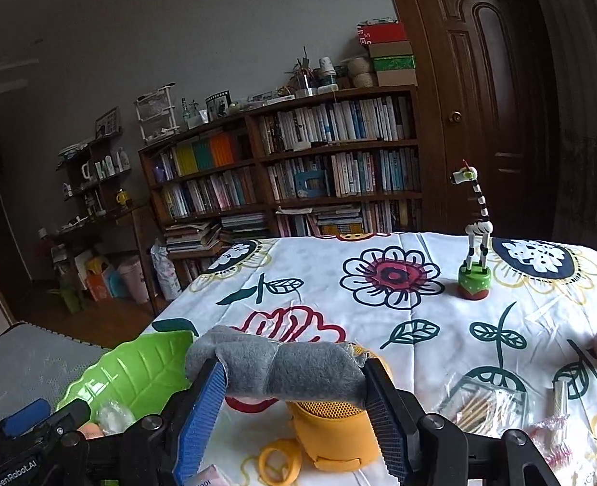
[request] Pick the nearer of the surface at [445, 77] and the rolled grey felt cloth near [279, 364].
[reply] rolled grey felt cloth near [279, 364]
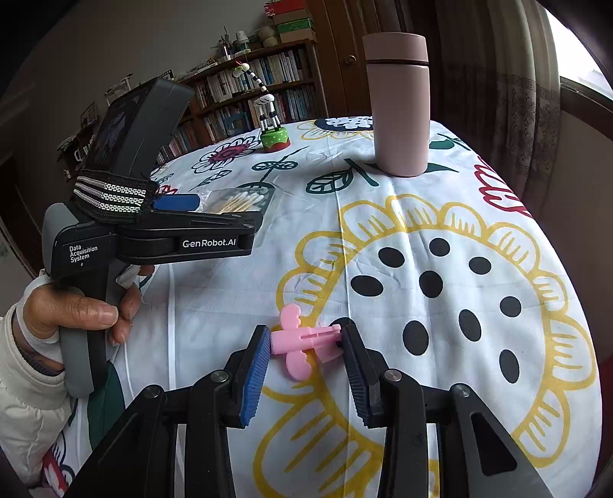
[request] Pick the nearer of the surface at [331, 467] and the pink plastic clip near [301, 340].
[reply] surface at [331, 467]
